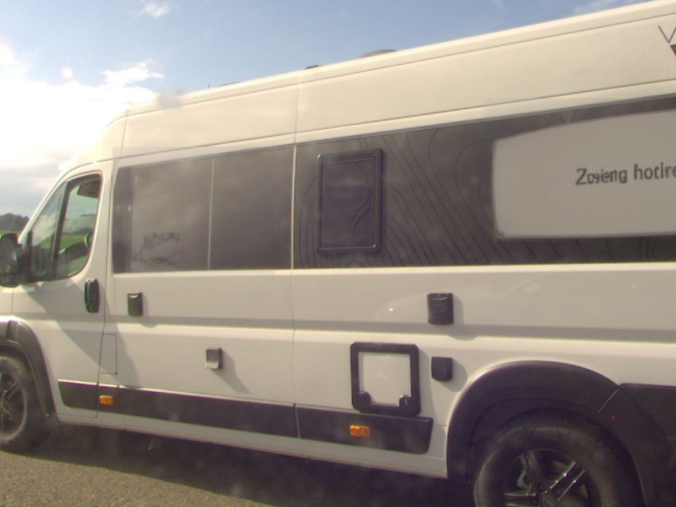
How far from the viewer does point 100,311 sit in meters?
4.63

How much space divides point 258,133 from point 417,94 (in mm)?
1019

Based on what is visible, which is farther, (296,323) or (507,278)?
(296,323)

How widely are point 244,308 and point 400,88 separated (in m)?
1.46

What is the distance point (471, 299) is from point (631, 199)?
81cm

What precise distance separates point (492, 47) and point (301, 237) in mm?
1353

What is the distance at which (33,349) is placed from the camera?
488 centimetres

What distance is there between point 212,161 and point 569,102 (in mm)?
2060

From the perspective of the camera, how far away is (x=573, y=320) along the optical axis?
9.91 feet

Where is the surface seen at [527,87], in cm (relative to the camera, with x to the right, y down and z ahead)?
(87, -74, 320)

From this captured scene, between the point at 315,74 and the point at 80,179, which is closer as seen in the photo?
the point at 315,74

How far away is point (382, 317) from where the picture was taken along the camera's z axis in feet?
11.5

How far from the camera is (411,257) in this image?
11.3 feet

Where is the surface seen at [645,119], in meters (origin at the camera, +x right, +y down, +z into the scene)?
(1.27, -0.53, 2.89)

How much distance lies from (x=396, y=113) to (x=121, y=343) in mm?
2313

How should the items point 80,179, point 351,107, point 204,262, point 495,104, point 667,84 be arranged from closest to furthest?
point 667,84 → point 495,104 → point 351,107 → point 204,262 → point 80,179

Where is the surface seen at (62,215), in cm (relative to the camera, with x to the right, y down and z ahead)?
(-196, -26, 496)

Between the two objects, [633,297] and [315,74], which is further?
[315,74]

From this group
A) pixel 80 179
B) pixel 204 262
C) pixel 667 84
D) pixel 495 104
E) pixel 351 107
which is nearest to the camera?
pixel 667 84

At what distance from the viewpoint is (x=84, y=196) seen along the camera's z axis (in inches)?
210

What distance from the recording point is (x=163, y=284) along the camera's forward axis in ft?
14.2

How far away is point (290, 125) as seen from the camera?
388 centimetres

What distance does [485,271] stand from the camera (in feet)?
10.6
